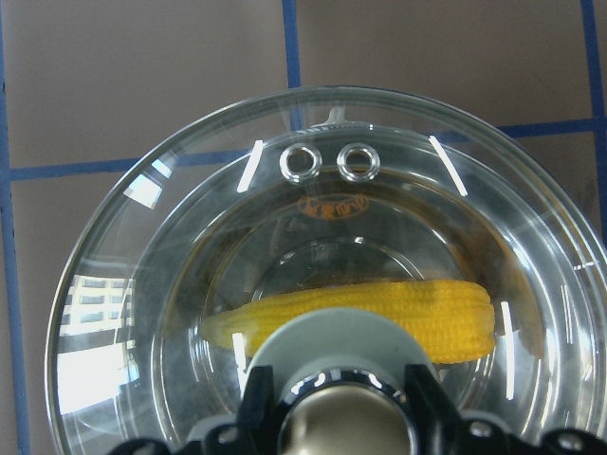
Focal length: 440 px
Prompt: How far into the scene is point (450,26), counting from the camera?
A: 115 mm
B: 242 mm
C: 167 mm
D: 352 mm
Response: D

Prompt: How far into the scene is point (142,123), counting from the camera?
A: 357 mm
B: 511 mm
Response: A

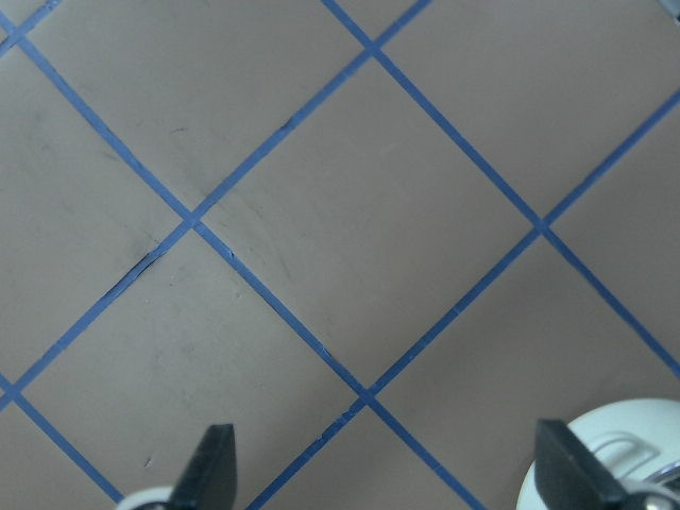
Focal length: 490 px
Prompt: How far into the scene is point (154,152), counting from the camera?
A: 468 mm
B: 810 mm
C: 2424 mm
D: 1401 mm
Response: A

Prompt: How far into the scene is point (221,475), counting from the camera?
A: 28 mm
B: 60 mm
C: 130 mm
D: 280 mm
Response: C

